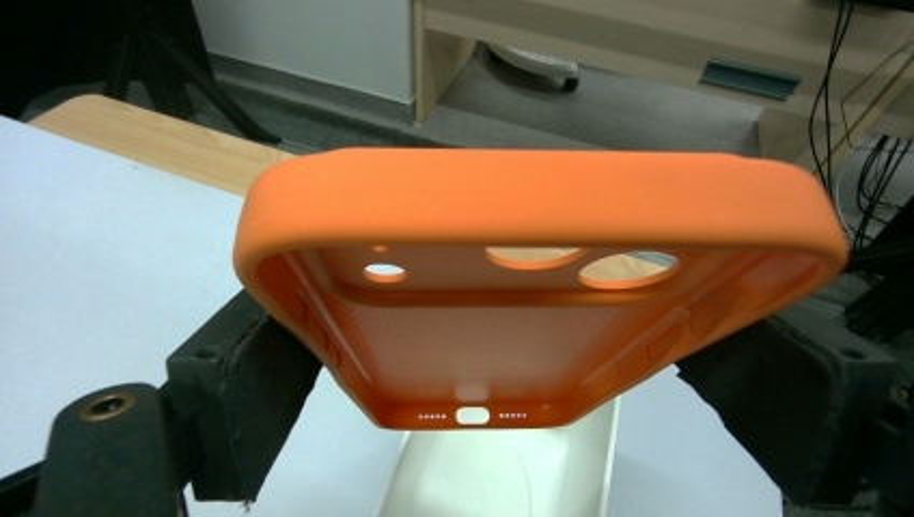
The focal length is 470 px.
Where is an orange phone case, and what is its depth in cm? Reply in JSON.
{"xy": [492, 281], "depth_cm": 7.3}
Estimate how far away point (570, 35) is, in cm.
123.0
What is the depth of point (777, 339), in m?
0.070
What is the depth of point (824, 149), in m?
1.209
